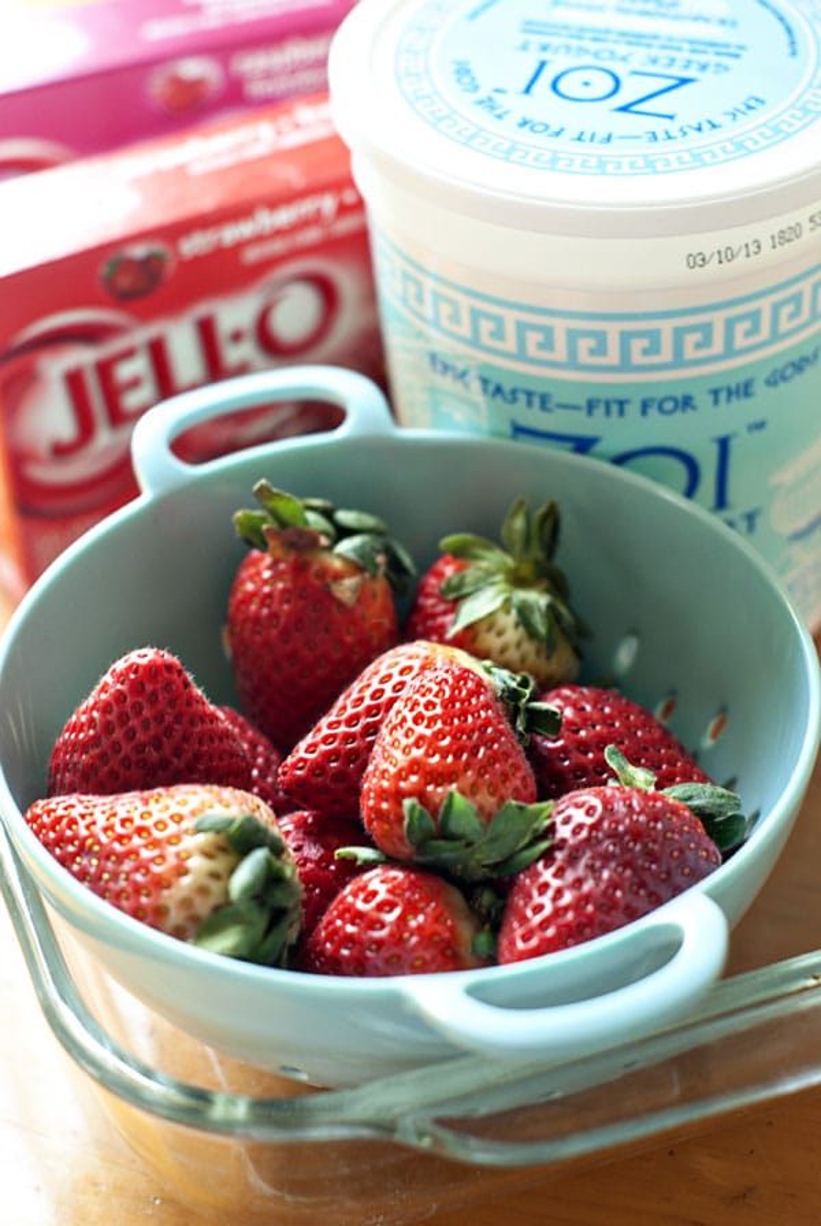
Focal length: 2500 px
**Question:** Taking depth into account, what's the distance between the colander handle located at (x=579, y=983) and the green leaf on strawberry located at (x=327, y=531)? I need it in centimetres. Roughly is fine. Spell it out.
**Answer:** Twelve centimetres.

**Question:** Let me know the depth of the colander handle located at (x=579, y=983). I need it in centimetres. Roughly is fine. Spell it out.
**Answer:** Thirty-nine centimetres.

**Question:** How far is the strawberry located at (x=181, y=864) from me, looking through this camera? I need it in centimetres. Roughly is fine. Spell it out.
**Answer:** Forty centimetres.

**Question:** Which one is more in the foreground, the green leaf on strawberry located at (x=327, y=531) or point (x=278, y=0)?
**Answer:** The green leaf on strawberry located at (x=327, y=531).

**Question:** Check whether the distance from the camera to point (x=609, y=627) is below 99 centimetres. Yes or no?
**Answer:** Yes.

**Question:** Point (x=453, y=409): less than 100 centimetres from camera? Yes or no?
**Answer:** Yes.

